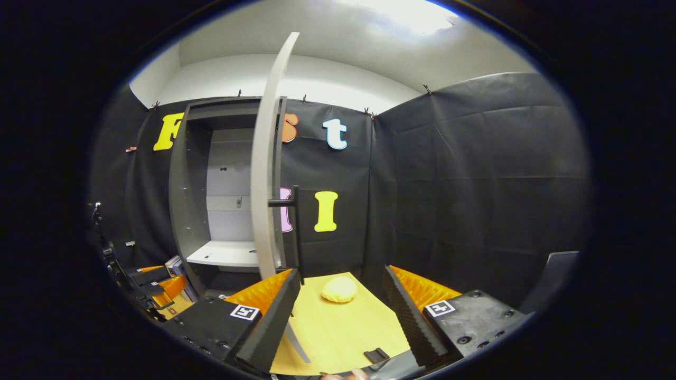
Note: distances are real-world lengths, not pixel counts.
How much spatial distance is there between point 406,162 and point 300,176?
2.373ft

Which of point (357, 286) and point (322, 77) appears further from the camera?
point (322, 77)

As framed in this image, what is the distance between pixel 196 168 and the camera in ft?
1.674

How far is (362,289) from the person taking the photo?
0.740 m

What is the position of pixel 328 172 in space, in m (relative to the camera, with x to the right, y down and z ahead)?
(-0.077, -0.174, 1.199)

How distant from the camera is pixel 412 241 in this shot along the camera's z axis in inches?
37.57

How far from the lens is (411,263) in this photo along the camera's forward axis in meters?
0.931

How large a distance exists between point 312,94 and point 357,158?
789 millimetres

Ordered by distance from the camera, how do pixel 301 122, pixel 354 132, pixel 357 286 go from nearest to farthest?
1. pixel 357 286
2. pixel 301 122
3. pixel 354 132

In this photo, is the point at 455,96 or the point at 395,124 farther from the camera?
the point at 395,124

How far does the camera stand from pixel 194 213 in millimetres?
488

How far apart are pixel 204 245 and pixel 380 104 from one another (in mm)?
2046

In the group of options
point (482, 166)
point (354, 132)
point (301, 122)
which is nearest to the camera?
point (482, 166)

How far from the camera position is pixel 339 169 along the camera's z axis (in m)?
1.237

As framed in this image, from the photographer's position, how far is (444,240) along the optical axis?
0.746m

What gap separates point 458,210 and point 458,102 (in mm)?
693

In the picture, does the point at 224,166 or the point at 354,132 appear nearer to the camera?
the point at 224,166

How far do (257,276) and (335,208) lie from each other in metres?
0.752

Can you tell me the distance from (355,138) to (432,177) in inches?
28.57

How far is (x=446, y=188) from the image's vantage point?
0.772 m

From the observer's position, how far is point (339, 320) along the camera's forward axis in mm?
496

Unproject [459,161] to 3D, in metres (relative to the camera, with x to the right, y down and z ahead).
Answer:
(0.621, -0.193, 0.696)

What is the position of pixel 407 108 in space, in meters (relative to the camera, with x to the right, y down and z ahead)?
(0.495, -0.699, 1.004)
